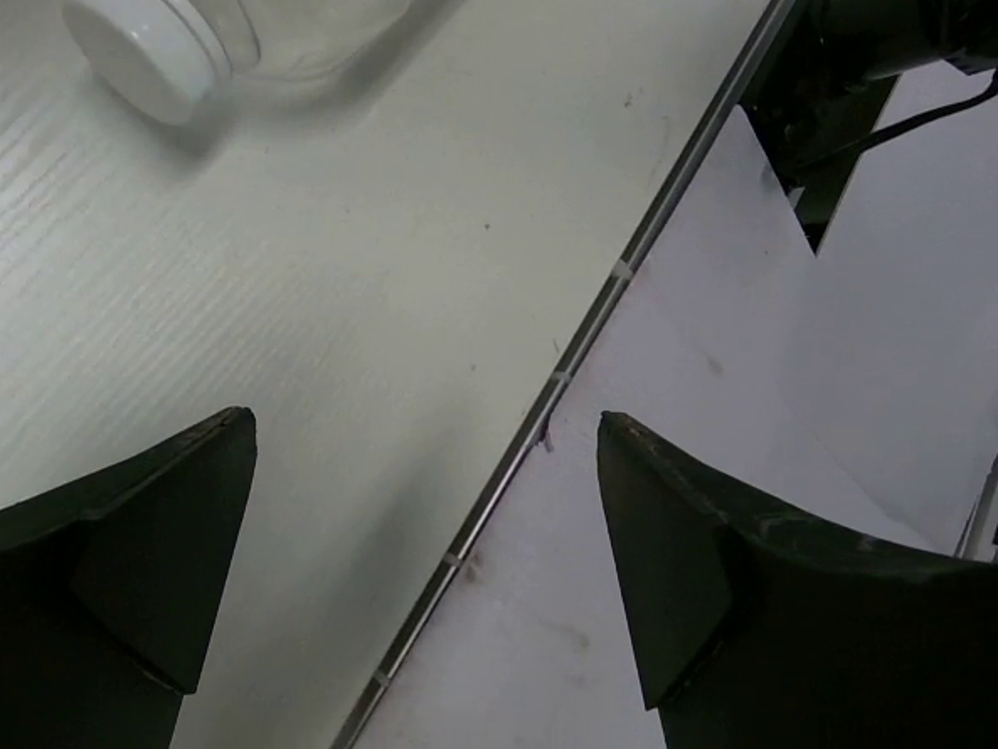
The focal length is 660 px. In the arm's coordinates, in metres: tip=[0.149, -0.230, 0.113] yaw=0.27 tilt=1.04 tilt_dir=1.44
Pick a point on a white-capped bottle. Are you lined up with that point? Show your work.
White-capped bottle: at (174, 17)
Spot straight below the gripper: (275, 404)
Offset right in the image ≈ -0.048 m
Offset up in the image ≈ 0.098 m
Image right, in the arm's axes = (cos(yaw), sin(yaw)) = (cos(0.27), sin(0.27)) = (0.964, 0.267)
Image up, in the arm's axes = (-sin(yaw), cos(yaw)) = (-0.267, 0.964)
Move = offset right · image right + offset up · image up = -0.048 · (0.964, 0.267) + 0.098 · (-0.267, 0.964) = (-0.072, 0.082) m
New position = tip + move = (0.149, -0.230) + (-0.072, 0.082) = (0.077, -0.148) m
Length of the move = √((-0.072)² + 0.082²) = 0.109 m
Lined up (within 0.02 m)? 0.109 ≥ 0.02, so no
